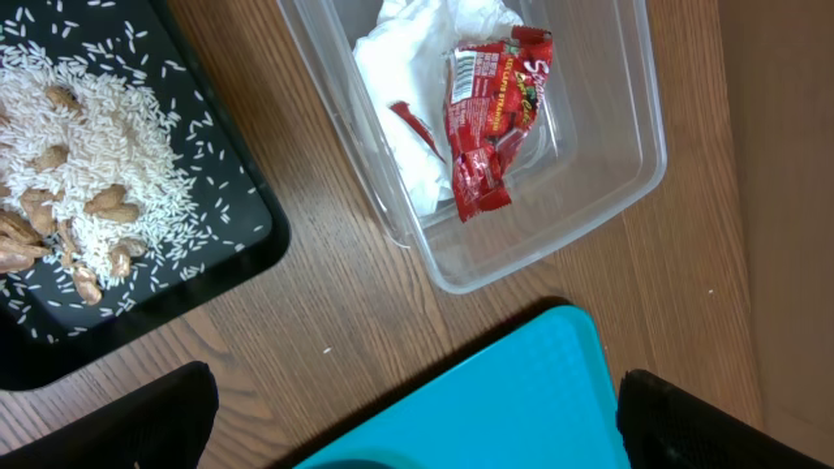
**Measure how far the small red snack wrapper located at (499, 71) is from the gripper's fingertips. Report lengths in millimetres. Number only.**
227

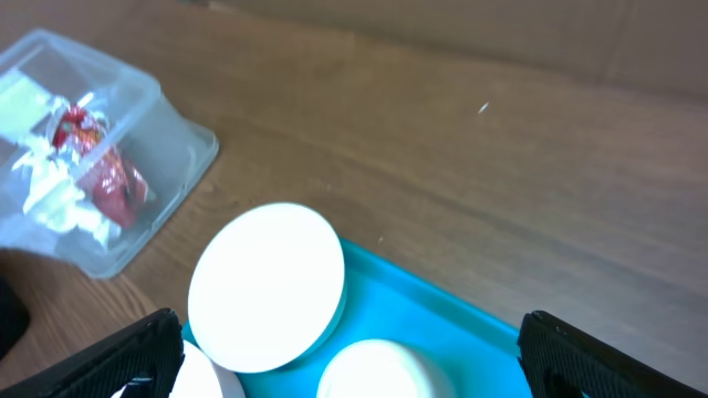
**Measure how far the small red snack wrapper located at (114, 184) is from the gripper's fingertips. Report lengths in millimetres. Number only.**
304

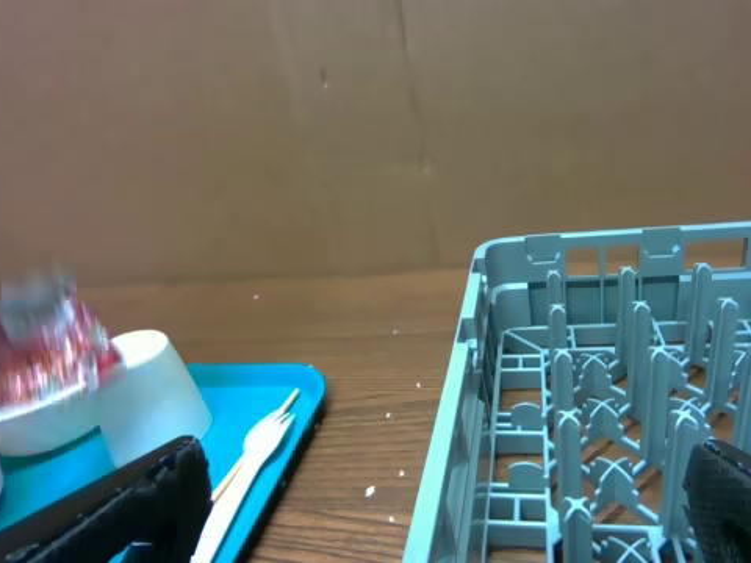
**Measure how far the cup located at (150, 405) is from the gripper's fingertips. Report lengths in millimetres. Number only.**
349

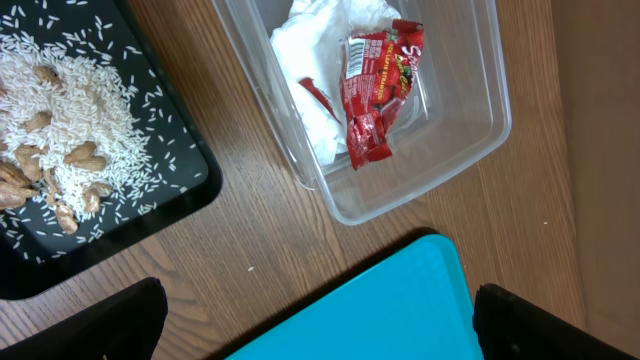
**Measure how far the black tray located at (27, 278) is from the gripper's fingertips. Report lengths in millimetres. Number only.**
301

